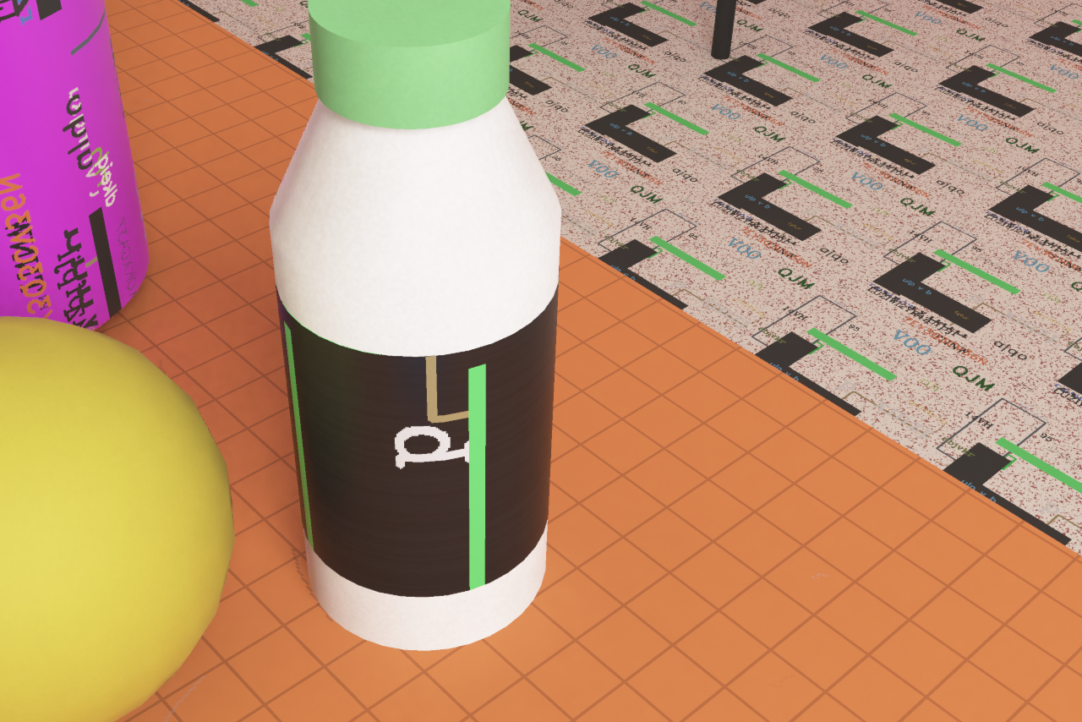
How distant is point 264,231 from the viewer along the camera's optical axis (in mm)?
370

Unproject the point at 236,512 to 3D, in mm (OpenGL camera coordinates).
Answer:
(-64, -32, -287)

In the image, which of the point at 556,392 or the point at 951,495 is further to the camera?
the point at 556,392

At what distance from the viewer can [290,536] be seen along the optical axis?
0.282m

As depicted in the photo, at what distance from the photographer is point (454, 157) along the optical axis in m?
0.205

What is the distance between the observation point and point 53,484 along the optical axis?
20.4 cm

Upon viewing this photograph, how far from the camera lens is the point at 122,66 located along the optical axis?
1.453ft

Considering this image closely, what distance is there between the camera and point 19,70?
28.0 centimetres

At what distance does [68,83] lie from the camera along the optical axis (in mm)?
292

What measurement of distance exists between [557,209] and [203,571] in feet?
0.272

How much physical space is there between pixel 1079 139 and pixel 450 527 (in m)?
1.825

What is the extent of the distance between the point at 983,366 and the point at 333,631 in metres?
1.316

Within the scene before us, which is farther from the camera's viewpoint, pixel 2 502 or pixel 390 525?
pixel 390 525

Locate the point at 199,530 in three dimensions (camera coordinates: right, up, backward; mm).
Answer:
(-55, -27, -223)

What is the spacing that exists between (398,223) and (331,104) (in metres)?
0.020

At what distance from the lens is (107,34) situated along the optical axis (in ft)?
1.011

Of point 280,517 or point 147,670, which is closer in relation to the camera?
point 147,670
